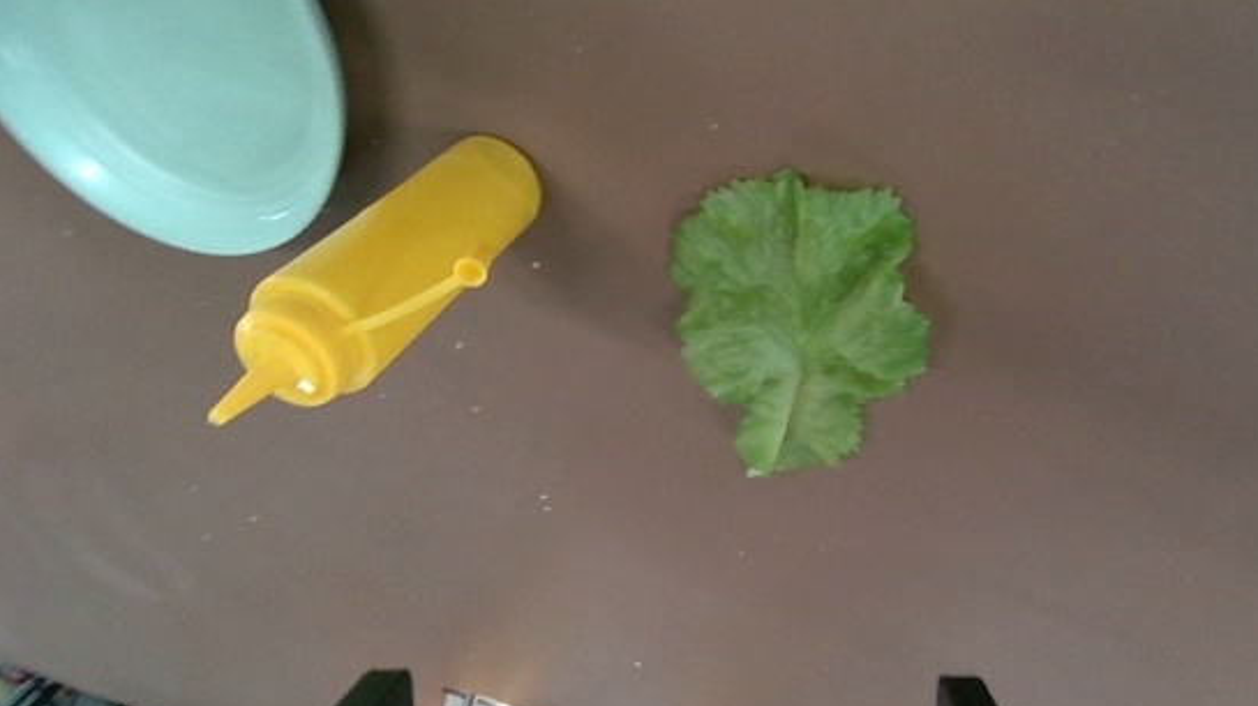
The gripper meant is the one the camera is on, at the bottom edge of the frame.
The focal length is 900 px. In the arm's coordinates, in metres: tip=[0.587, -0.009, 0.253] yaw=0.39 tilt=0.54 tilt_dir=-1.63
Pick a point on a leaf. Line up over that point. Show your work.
Leaf: at (799, 331)
Spot straight below the gripper: (863, 181)
Error right in the image ~ -0.023 m
Error up in the image ~ -0.069 m
Image right, in the arm's axes = (cos(yaw), sin(yaw)) = (cos(0.39), sin(0.39)) = (0.925, 0.380)
Image up, in the arm's axes = (-sin(yaw), cos(yaw)) = (-0.380, 0.925)
Move = error right * image right + error up * image up = -0.023 * (0.925, 0.380) + (-0.069) * (-0.380, 0.925) = (0.005, -0.073) m
Goal = tip + move = (0.587, -0.009) + (0.005, -0.073) = (0.592, -0.082) m
Length of the move = sqrt(0.005**2 + (-0.073)**2) = 0.073 m
Lined up before moving (within 0.02 m)? 0.073 >= 0.02, so no
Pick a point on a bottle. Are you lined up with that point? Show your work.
Bottle: at (349, 303)
Spot straight below the gripper: (863, 181)
Error right in the image ~ -0.150 m
Error up in the image ~ -0.002 m
Image right, in the arm's axes = (cos(yaw), sin(yaw)) = (cos(0.39), sin(0.39)) = (0.925, 0.380)
Image up, in the arm's axes = (-sin(yaw), cos(yaw)) = (-0.380, 0.925)
Move = error right * image right + error up * image up = -0.150 * (0.925, 0.380) + (-0.002) * (-0.380, 0.925) = (-0.138, -0.059) m
Goal = tip + move = (0.587, -0.009) + (-0.138, -0.059) = (0.449, -0.068) m
Length of the move = sqrt((-0.138)**2 + (-0.059)**2) = 0.150 m
Lined up (within 0.02 m)? 0.150 >= 0.02, so no
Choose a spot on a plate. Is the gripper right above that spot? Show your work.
Plate: at (169, 72)
Spot straight below the gripper: (863, 181)
Error right in the image ~ -0.326 m
Error up in the image ~ 0.027 m
Image right, in the arm's axes = (cos(yaw), sin(yaw)) = (cos(0.39), sin(0.39)) = (0.925, 0.380)
Image up, in the arm's axes = (-sin(yaw), cos(yaw)) = (-0.380, 0.925)
Move = error right * image right + error up * image up = -0.326 * (0.925, 0.380) + 0.027 * (-0.380, 0.925) = (-0.312, -0.099) m
Goal = tip + move = (0.587, -0.009) + (-0.312, -0.099) = (0.275, -0.108) m
Length of the move = sqrt((-0.312)**2 + (-0.099)**2) = 0.327 m
Lined up (within 0.02 m)? 0.327 >= 0.02, so no
